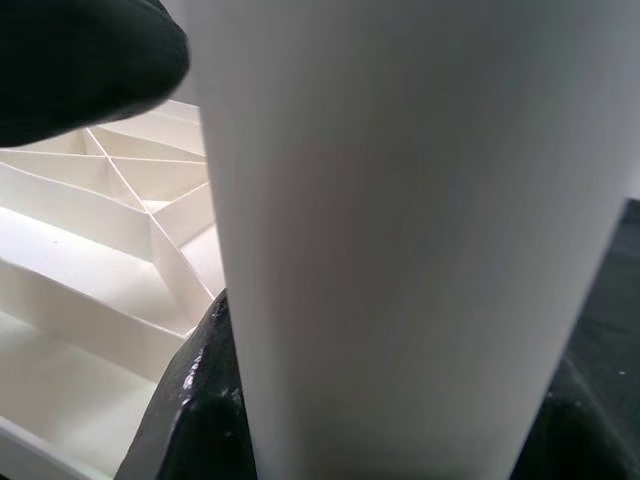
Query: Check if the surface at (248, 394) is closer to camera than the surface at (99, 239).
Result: Yes.
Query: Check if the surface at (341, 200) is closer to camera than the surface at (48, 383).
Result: Yes.
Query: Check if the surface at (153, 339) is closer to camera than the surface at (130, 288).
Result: Yes.
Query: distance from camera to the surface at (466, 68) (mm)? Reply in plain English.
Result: The photo places the surface at (466, 68) at a depth of 43 mm.
